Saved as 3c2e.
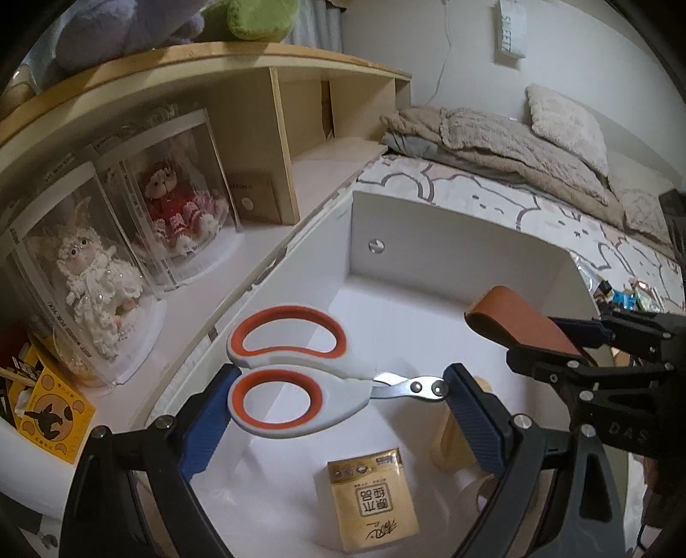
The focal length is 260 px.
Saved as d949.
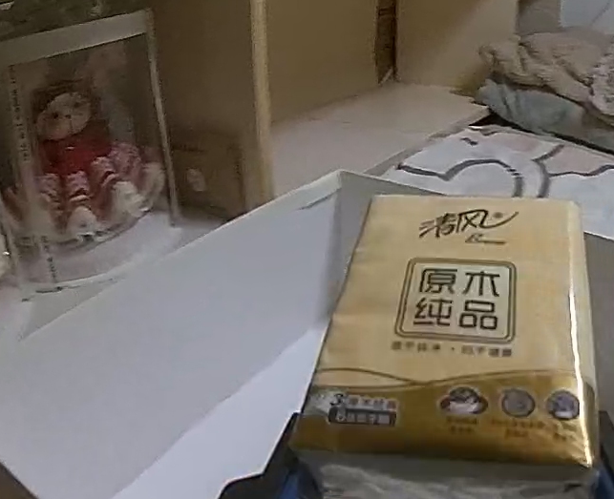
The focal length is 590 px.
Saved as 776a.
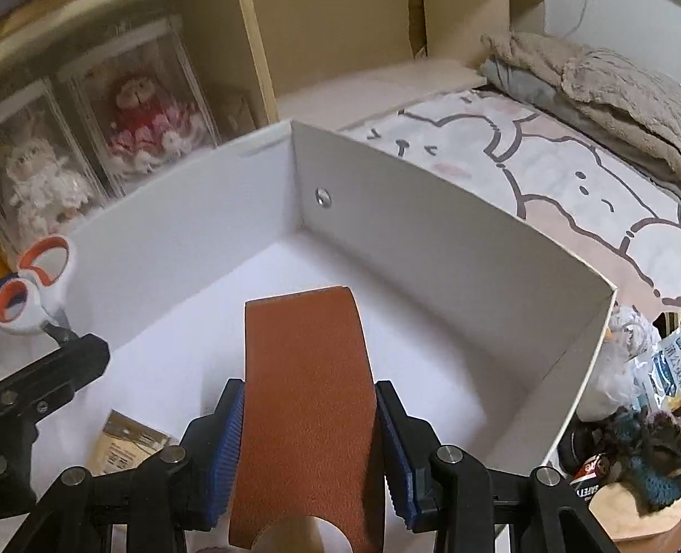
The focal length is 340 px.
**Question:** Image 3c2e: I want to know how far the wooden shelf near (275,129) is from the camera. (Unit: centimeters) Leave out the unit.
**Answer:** 29.4

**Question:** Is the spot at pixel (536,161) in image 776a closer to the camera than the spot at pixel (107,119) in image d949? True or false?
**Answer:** True

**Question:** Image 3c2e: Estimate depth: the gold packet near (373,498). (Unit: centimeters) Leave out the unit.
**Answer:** 14.0

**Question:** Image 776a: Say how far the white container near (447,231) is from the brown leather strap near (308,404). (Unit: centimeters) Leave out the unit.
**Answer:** 15.0

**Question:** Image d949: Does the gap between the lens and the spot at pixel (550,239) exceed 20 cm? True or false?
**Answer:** False

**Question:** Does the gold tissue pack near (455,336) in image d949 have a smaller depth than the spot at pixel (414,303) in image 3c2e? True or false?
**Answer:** True

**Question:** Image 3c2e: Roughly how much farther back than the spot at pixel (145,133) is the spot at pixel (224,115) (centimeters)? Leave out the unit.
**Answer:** 10.0

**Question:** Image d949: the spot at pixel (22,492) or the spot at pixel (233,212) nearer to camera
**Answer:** spot at pixel (22,492)

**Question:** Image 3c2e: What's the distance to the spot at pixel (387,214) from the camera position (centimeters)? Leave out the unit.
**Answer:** 27.8

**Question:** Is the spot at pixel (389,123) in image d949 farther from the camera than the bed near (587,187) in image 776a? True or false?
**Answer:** True

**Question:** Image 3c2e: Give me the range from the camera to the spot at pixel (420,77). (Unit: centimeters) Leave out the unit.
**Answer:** 85.2

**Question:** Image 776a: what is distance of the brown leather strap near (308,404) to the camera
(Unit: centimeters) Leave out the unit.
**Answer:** 10.5

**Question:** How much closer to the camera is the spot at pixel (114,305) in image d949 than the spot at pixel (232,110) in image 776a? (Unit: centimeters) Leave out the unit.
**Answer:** 12.5

